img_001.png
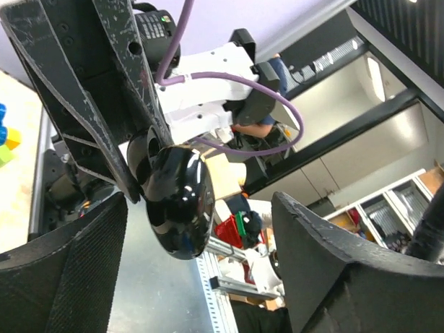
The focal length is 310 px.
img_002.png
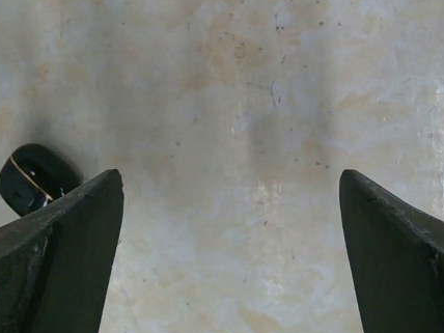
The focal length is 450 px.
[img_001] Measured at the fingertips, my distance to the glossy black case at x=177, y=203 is 3 cm.
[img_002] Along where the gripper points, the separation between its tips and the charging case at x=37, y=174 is 7 cm.
